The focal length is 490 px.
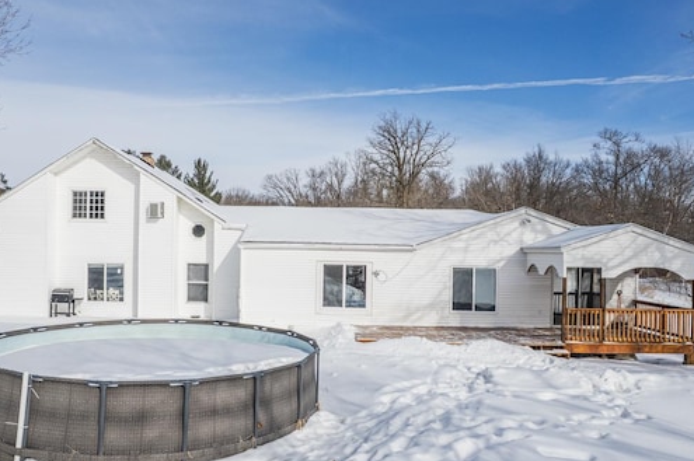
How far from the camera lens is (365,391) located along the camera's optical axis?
26.7 feet

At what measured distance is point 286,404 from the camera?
6261 millimetres

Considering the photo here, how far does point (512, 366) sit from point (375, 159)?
1359 inches

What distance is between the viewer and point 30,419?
5.07 meters

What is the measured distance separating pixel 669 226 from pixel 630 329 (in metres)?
26.1

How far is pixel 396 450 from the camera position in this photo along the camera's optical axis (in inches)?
220

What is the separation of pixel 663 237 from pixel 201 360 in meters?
11.1

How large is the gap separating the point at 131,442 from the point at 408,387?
471 cm

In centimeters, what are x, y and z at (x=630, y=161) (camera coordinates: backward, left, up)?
(-4105, -2212, 534)

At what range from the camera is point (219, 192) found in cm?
4267

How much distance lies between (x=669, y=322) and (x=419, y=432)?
9.66m

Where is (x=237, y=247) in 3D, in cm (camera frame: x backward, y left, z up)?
(-1530, 345, -53)

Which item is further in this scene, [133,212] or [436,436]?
[133,212]

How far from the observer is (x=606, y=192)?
40.9 metres

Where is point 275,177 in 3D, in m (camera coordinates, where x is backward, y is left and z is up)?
(-53.21, 7.80, 5.73)

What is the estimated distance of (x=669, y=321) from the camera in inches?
504

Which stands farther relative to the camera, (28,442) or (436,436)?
(436,436)

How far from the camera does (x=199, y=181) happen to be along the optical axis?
123 feet

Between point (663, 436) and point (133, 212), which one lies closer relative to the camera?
point (663, 436)

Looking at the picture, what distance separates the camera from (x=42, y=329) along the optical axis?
31.1ft

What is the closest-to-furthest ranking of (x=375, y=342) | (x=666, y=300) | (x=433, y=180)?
(x=375, y=342), (x=666, y=300), (x=433, y=180)

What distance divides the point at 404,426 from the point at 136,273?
481 inches

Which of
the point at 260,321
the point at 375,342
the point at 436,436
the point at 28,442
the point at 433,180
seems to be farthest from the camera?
the point at 433,180
